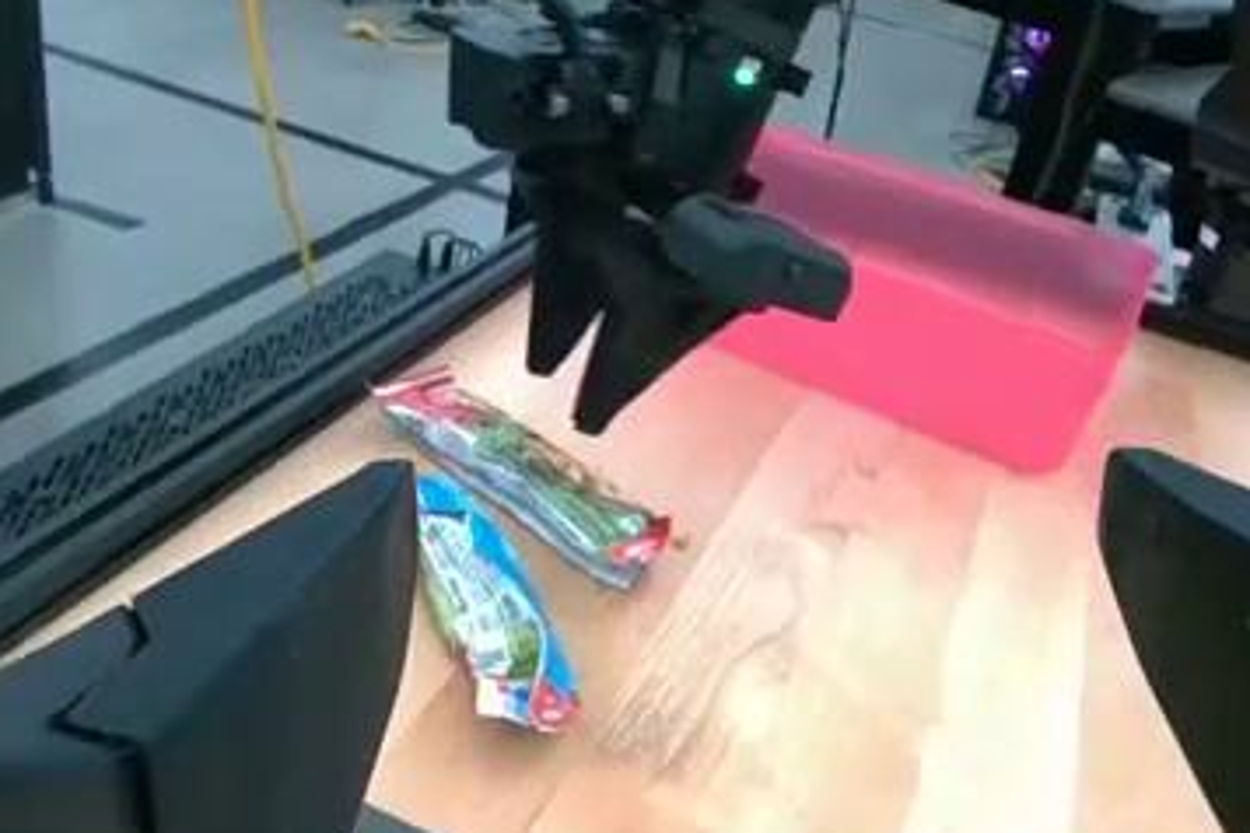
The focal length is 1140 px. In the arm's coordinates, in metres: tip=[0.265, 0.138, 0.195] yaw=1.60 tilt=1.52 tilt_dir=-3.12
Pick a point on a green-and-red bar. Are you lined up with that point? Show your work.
Green-and-red bar: pixel (537, 481)
Where the gripper would land if lowered straight down: below the picture
Error right in the picture ≈ -0.027 m
Error up in the picture ≈ 0.268 m
Picture right, in the arm's axes = (cos(yaw), sin(yaw)) = (cos(1.60), sin(1.60)) = (-0.029, 1.000)
Picture up, in the arm's axes = (-sin(yaw), cos(yaw)) = (-1.000, -0.029)
Move = error right × picture right + error up × picture up = -0.027 × (-0.029, 1.000) + 0.268 × (-1.000, -0.029) = (-0.267, -0.035) m
New position = tip + move = (0.265, 0.138) + (-0.267, -0.035) = (-0.002, 0.103) m
Length of the move = √((-0.267)² + (-0.035)²) = 0.269 m
Lined up (within 0.02 m)? 0.269 ≥ 0.02, so no
